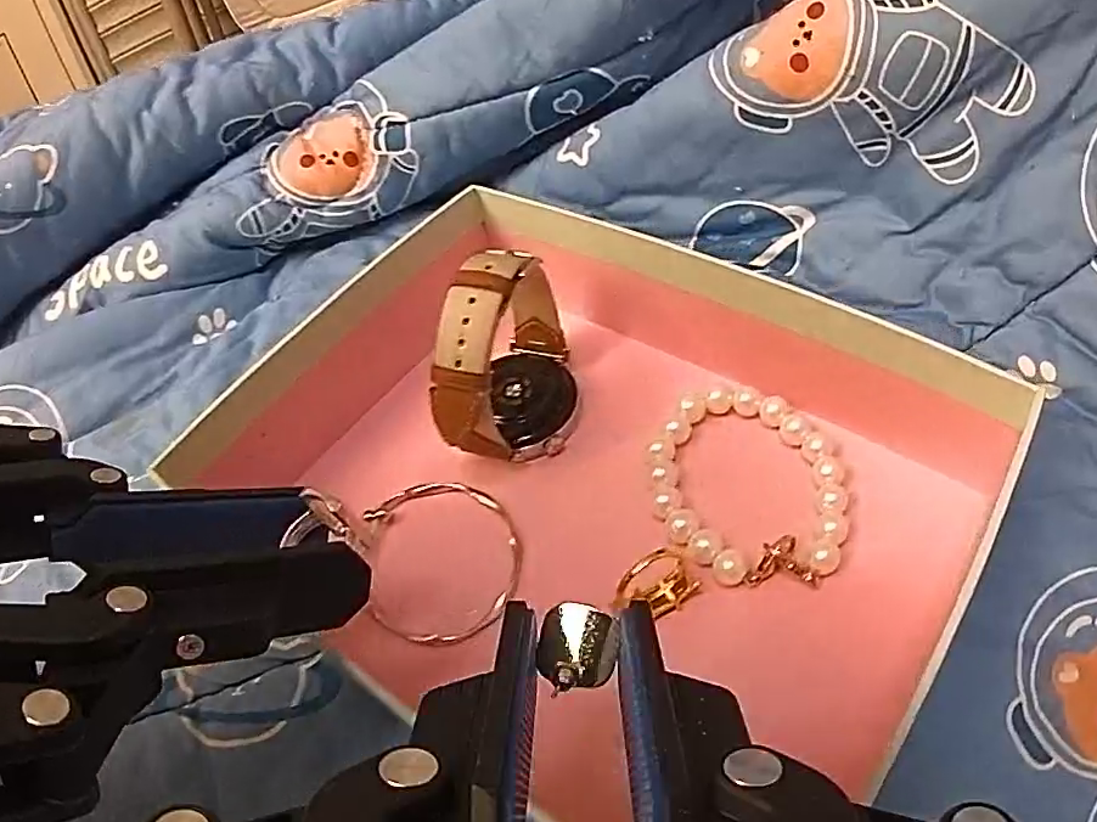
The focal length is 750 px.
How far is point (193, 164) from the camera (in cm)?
29.3
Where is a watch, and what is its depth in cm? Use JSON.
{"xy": [516, 410], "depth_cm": 23.5}
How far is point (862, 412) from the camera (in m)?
0.212
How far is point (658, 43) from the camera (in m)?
0.270
